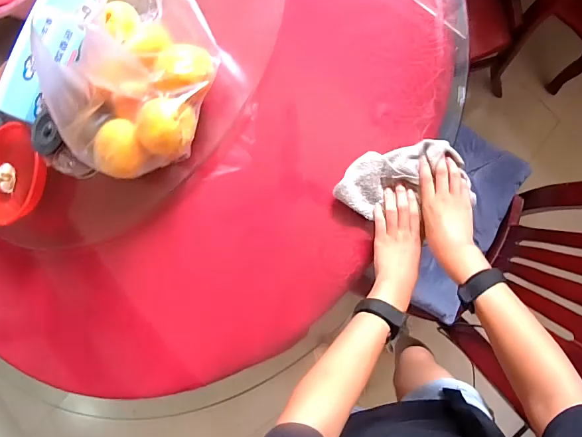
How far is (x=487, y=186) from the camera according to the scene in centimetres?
78.3

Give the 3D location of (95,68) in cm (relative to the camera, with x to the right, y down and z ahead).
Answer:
(-22.8, -16.7, 41.0)

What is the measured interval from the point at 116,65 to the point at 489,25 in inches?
37.41

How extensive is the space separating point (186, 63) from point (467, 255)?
1.441ft

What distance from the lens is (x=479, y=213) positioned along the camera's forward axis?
31.35 inches

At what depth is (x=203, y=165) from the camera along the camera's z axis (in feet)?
1.992

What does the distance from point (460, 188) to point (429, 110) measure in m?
0.130

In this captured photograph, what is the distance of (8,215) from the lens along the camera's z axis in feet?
1.967

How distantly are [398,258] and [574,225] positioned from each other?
35.9cm

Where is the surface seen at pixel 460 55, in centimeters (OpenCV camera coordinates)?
(26.0, -24.7, 55.6)

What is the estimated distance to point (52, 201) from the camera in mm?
641

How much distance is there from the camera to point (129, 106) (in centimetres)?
51.9

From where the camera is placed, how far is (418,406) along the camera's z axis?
0.538 metres

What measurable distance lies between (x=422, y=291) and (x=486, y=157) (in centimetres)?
31.0

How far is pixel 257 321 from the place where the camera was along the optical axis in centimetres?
57.4

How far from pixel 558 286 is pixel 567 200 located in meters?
0.164

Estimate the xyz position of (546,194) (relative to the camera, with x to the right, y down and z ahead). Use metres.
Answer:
(0.504, -0.039, 0.697)

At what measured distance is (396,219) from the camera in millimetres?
527
